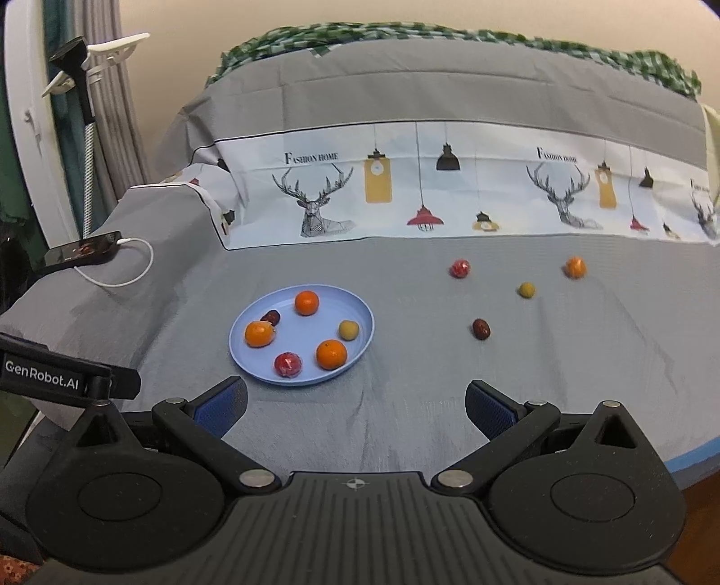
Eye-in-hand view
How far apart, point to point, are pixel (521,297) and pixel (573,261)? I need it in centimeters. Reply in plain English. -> Pixel (521,297) and pixel (573,261) sit about 15.0 cm from each other.
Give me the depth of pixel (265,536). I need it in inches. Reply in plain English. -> Pixel (265,536) is at a depth of 1.6 in.
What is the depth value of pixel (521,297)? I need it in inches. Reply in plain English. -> Relative to the camera, pixel (521,297) sits at a depth of 19.6 in.
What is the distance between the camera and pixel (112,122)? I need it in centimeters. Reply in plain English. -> Pixel (112,122) sits 76.0 cm from the camera.
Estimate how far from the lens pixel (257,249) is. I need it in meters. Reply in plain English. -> Pixel (257,249) lies at roughly 0.697 m from the camera.
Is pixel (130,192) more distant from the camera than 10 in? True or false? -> True.
